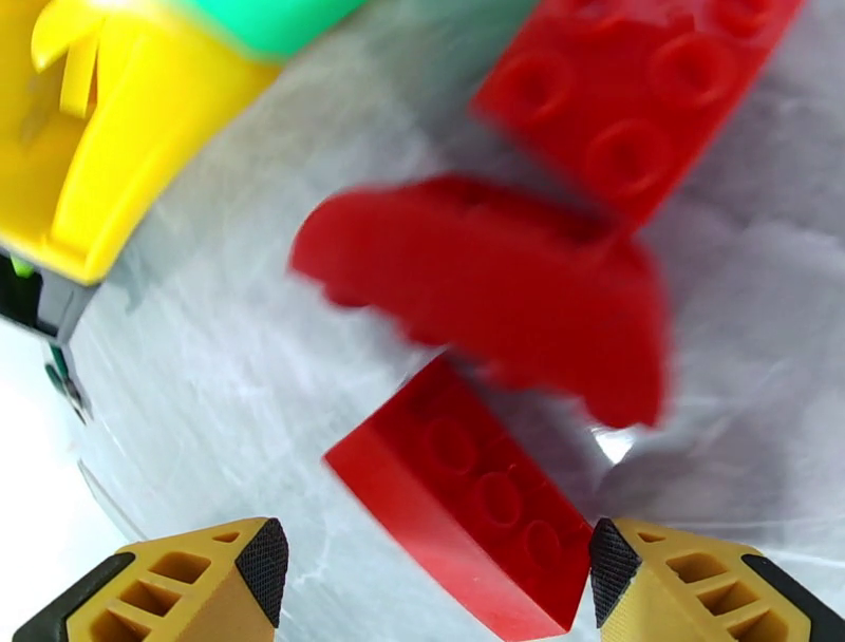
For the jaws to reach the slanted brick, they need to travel 0.003 m right, 0.016 m up and 0.004 m back.
